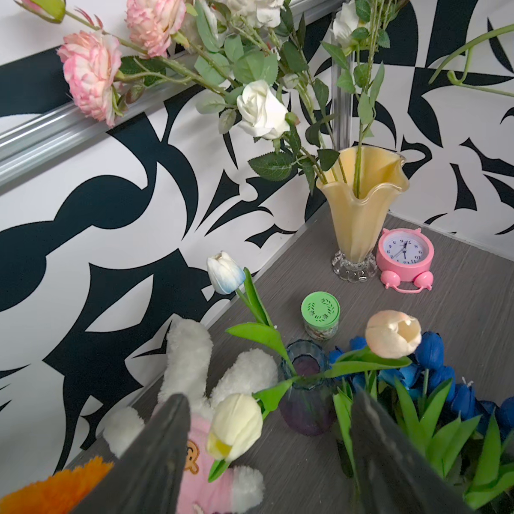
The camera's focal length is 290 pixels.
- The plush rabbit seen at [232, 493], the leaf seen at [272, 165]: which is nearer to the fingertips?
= leaf
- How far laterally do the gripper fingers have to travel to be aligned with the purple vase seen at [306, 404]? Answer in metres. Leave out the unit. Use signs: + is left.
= -0.053
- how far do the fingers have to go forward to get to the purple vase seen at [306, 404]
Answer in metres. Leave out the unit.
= 0.177
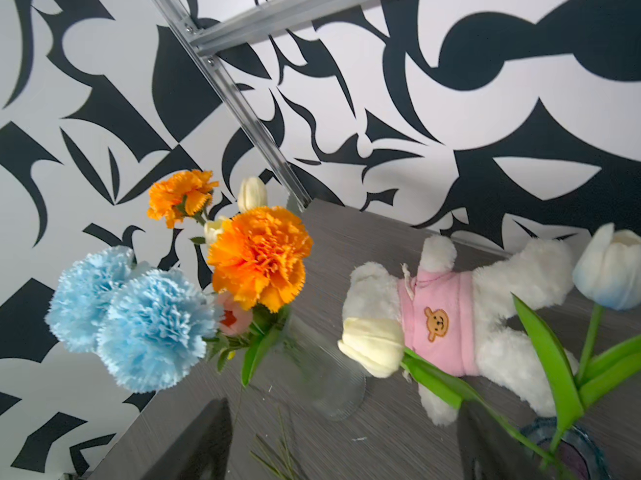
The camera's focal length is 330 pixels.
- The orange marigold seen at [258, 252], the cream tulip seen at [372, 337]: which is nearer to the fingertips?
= cream tulip
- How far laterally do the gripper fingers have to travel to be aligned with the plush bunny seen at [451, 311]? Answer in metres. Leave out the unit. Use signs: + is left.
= -0.113
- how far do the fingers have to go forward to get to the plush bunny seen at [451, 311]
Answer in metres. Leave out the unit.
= 0.258
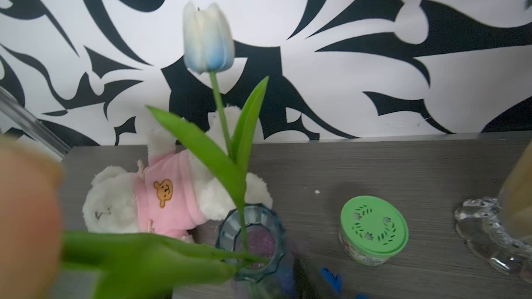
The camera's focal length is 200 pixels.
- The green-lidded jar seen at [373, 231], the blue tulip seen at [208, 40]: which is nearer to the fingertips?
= blue tulip
